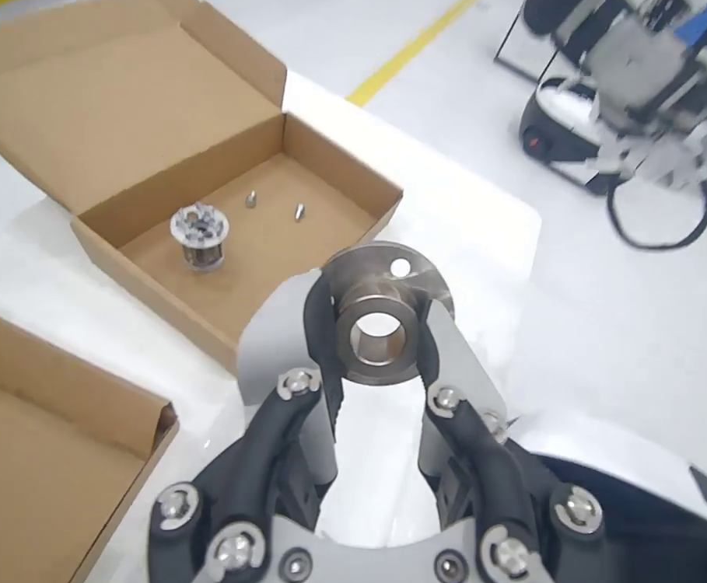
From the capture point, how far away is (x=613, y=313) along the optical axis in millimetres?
1487

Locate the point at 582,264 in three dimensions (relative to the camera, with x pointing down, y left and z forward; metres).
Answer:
(-0.118, -1.000, 1.593)

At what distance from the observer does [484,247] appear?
0.597 m

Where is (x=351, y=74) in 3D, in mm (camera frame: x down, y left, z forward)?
(-1080, 9, 1872)

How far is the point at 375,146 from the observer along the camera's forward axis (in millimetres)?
661

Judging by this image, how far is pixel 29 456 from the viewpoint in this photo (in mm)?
300

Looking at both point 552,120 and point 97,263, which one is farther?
point 552,120

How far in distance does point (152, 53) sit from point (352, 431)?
0.539 m

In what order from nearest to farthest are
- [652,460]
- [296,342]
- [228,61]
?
1. [296,342]
2. [228,61]
3. [652,460]

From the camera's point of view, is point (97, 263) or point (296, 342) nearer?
point (296, 342)

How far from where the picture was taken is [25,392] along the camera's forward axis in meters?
0.317

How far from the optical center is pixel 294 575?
0.197 feet

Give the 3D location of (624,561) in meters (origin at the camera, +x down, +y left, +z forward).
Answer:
(0.518, -0.519, 0.645)

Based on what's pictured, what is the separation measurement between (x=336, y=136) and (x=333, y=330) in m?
0.591

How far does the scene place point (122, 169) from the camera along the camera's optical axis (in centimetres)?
39.8

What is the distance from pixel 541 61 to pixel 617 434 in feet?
8.496

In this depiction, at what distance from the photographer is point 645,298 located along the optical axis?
5.223 ft

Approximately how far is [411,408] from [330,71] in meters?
1.865

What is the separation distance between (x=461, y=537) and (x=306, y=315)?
68mm

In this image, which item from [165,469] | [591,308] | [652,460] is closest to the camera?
[165,469]

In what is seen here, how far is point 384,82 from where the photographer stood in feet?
6.277

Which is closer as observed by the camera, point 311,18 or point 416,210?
point 416,210

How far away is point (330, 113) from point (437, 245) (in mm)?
318
